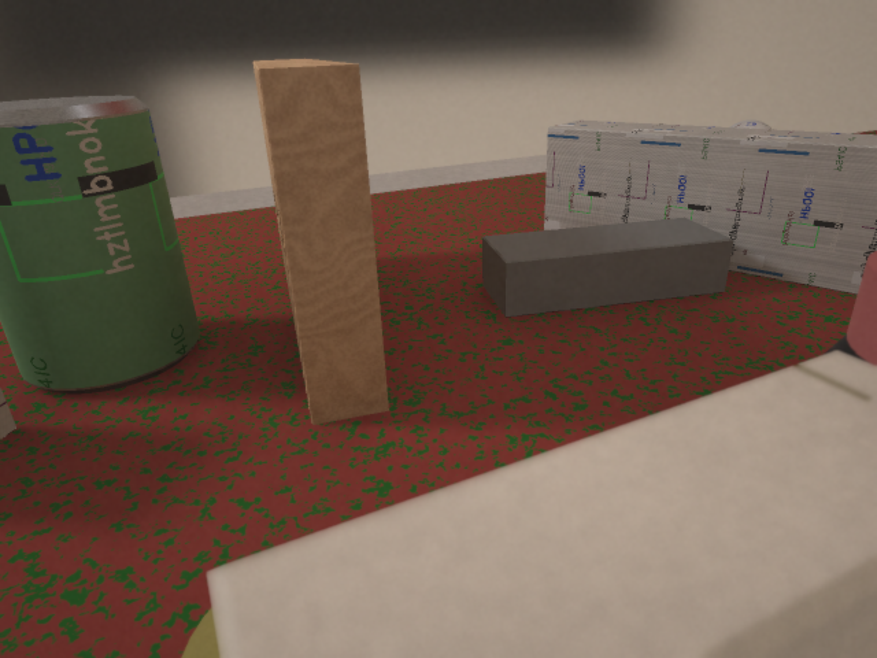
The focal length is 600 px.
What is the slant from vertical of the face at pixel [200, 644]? approximately 90 deg
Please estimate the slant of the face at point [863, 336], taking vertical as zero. approximately 0 deg
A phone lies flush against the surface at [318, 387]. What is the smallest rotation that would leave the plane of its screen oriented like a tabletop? approximately 90 deg
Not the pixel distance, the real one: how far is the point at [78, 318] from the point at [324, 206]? approximately 0.115 m
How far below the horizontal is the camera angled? approximately 25 deg
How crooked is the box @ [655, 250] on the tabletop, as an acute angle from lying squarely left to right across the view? approximately 11 deg
